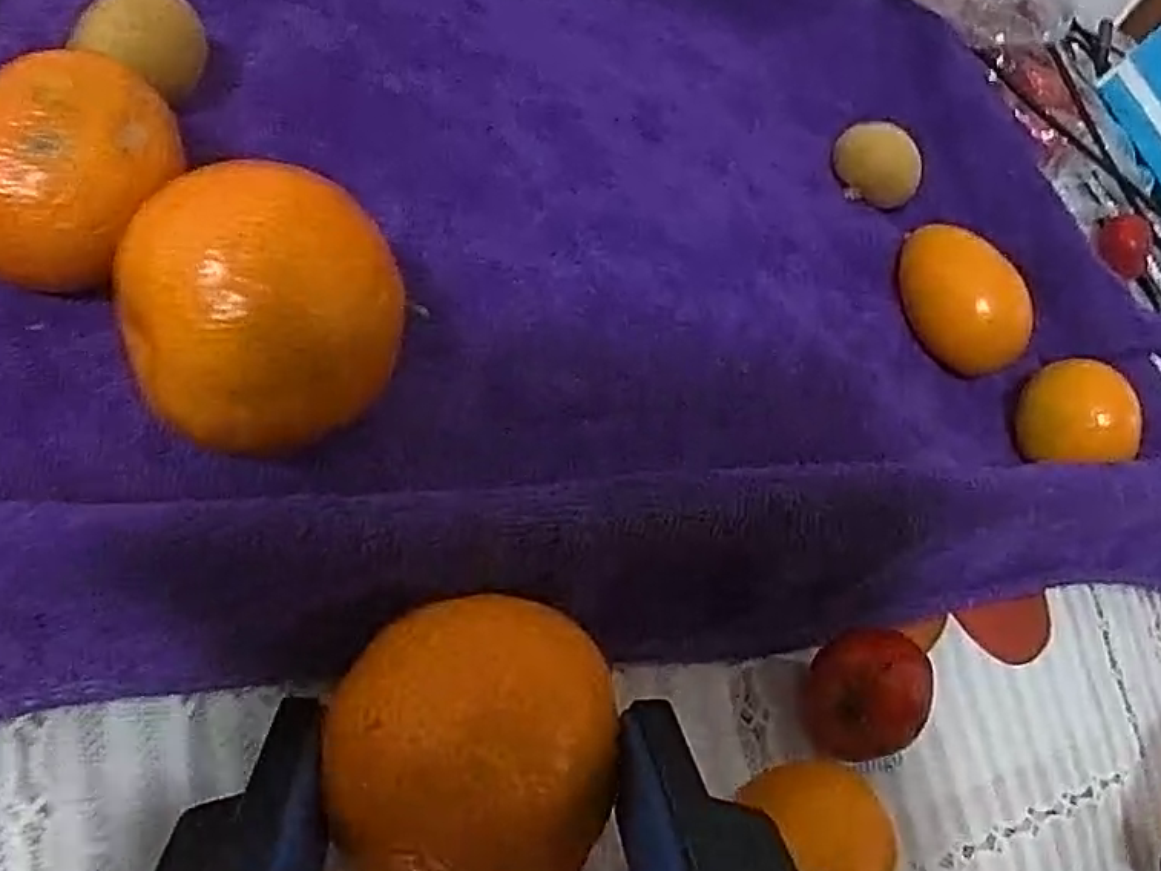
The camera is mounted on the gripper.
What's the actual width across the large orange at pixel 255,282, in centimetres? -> 4.0 centimetres.
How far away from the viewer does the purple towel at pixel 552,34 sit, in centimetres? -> 23.5 centimetres.
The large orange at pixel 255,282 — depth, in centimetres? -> 11.9 centimetres.
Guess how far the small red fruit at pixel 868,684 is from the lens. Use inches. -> 5.9 inches.
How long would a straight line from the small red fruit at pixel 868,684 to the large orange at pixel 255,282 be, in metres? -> 0.117 metres.
